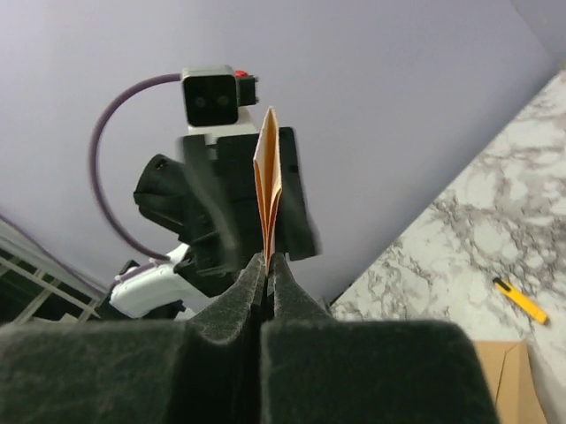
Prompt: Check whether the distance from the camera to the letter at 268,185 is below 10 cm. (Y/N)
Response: N

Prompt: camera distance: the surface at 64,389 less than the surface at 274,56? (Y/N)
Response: Y

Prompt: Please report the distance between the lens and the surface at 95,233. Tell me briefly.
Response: From the viewpoint of this photo, the surface at 95,233 is 79.0 cm away.

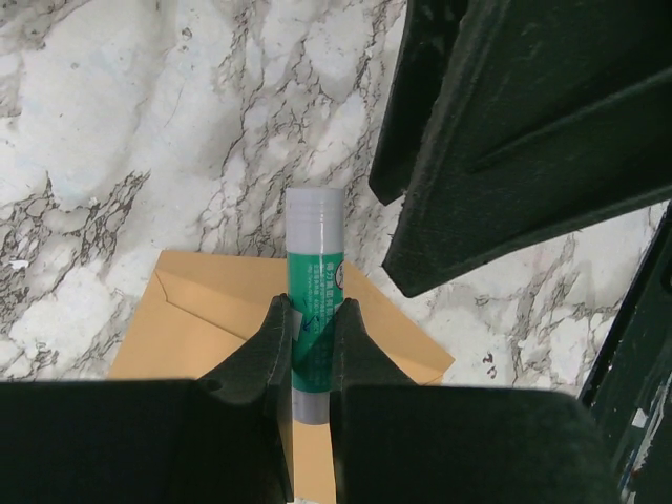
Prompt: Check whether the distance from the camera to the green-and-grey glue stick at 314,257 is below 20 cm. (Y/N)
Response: Y

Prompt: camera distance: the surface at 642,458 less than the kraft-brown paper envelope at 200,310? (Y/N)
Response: N

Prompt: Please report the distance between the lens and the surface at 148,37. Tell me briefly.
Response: From the viewpoint of this photo, the surface at 148,37 is 27.7 cm away.

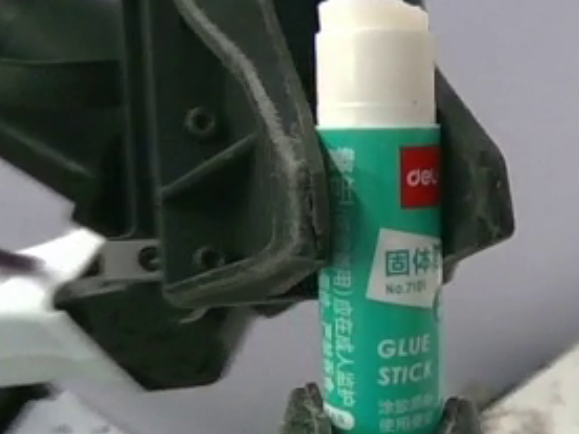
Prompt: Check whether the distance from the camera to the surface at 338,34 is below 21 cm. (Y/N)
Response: Y

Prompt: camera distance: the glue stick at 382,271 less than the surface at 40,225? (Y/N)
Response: Y

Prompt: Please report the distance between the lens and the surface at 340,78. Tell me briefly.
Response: From the viewpoint of this photo, the surface at 340,78 is 11.8 cm away.

